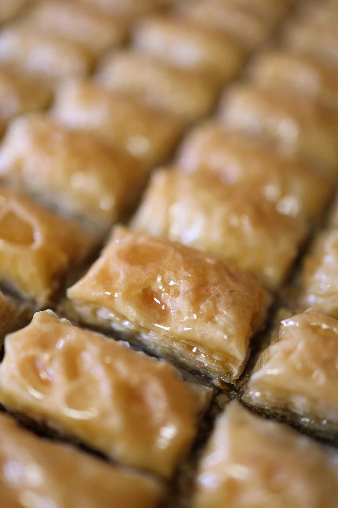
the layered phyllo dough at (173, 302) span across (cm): 2.8
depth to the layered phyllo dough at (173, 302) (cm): 16.8
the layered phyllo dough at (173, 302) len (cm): 4.6
